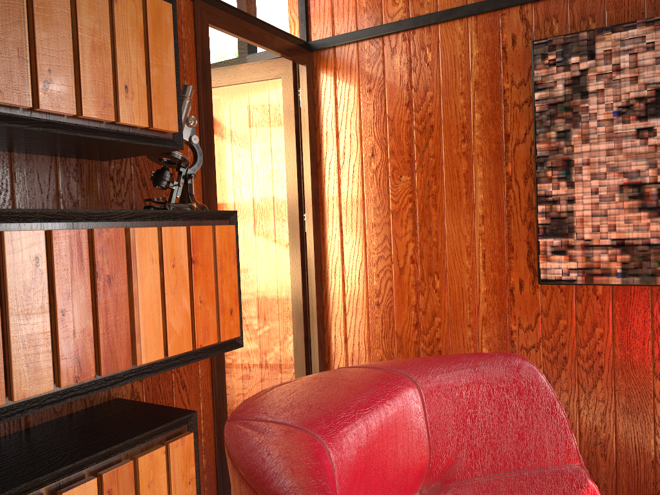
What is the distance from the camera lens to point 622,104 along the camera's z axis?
1899mm

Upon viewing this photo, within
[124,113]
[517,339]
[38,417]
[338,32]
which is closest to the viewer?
[124,113]

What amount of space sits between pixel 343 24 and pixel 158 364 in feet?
5.64

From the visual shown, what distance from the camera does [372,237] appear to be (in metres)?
2.45

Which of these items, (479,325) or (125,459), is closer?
(125,459)

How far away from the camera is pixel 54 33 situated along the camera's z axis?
1.12 meters

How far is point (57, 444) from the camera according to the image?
4.16ft

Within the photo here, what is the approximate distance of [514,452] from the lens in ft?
2.54

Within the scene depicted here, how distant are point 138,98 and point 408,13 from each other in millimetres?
1405

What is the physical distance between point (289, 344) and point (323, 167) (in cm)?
82

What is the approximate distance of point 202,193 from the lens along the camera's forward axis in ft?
6.32

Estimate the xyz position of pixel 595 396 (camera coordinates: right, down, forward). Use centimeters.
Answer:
(94, 53, 204)

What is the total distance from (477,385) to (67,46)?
100 cm

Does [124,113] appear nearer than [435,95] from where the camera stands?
Yes

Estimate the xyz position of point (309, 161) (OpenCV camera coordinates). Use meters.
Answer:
(-0.09, -0.38, 2.51)

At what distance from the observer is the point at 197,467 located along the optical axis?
4.80ft

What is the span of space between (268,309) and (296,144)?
764 mm

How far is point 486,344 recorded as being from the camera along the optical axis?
7.29 ft

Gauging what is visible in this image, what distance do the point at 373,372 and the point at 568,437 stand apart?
30 centimetres

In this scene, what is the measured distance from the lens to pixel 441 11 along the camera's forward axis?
223 cm

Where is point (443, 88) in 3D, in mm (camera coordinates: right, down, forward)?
(447, -627, 2257)

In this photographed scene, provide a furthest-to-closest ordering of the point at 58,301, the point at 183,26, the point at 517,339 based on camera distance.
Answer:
the point at 517,339 > the point at 183,26 > the point at 58,301

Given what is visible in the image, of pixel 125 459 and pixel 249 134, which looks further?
pixel 249 134
